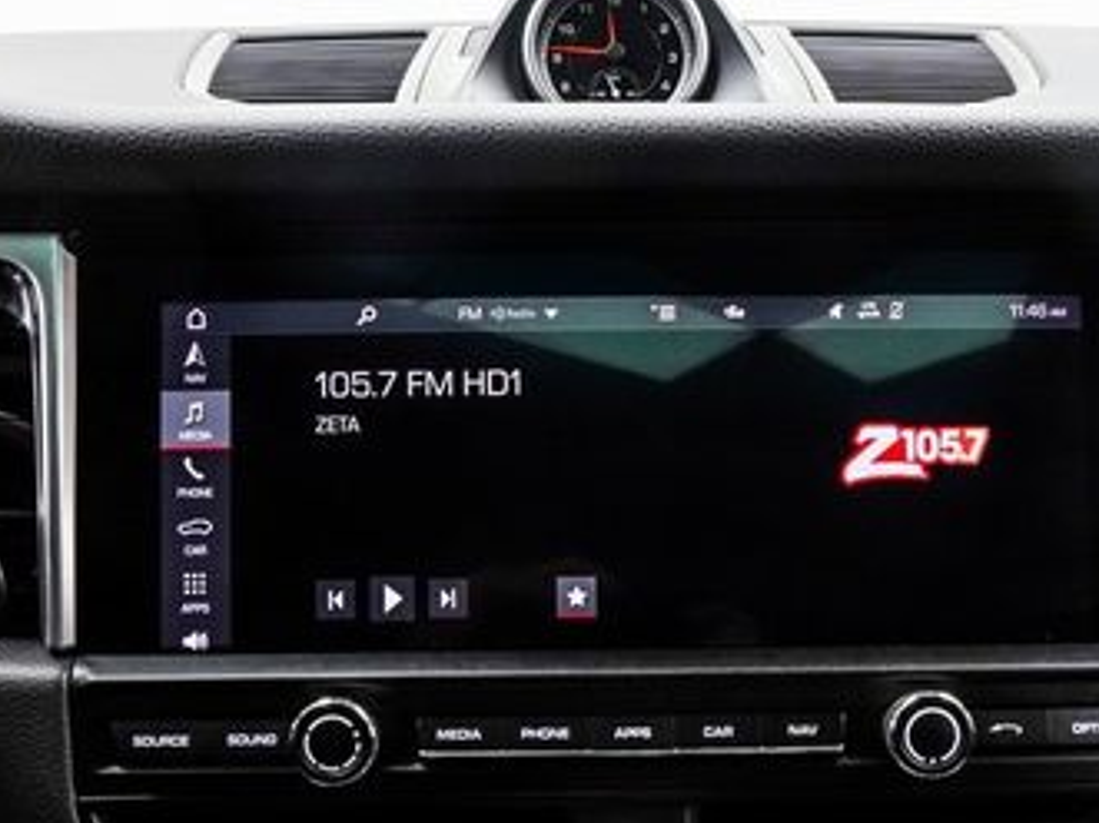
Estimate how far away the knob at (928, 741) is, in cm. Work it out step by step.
Endpoints: (883, 735), (974, 735)
True size ≈ 2.5 cm
Size in pixels = 974 − 883 = 91 px
Focal length ≈ 1650 px
Depth = focal length × true size ÷ size in pixels = 1650 × 2.5 ÷ 91 = 45.3 cm
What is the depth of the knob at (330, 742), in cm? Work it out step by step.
Endpoints: (335, 696), (335, 786)
True size ≈ 2.5 cm
Size in pixels = 786 − 696 = 90 px
Depth = focal length × true size ÷ size in pixels = 1650 × 2.5 ÷ 90 = 45.8 cm
